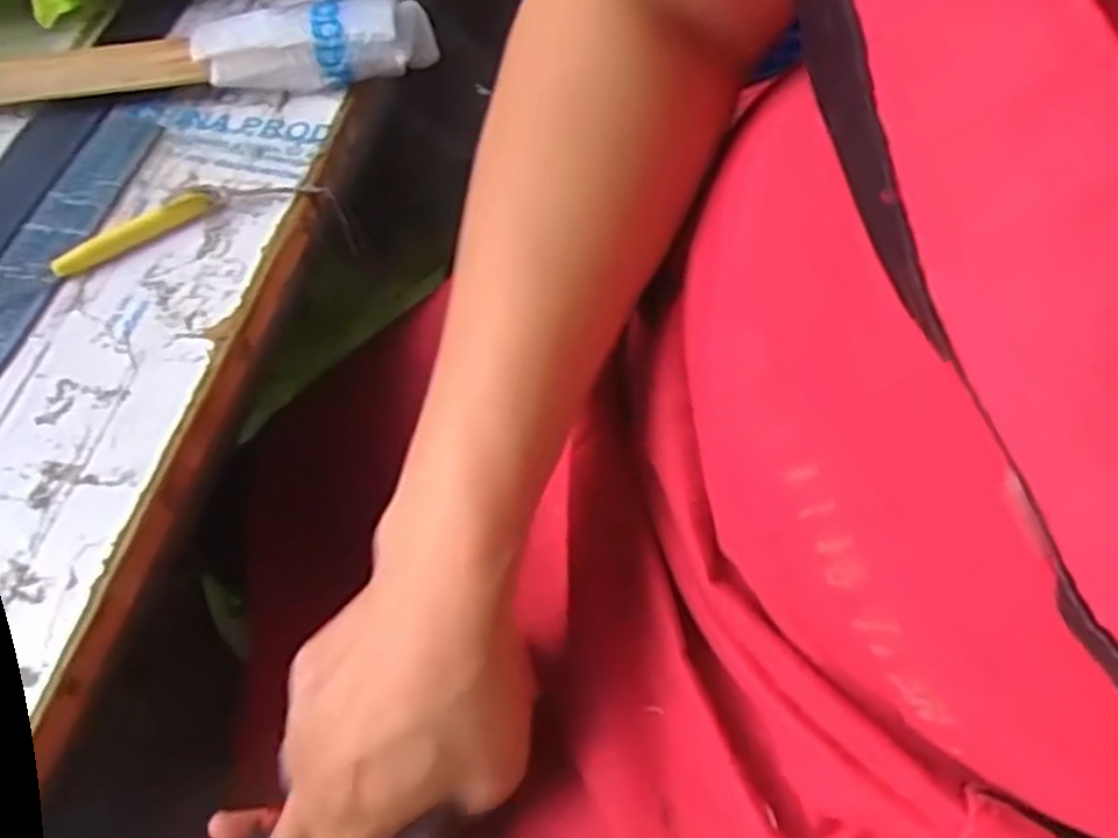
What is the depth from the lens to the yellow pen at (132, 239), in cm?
42.8
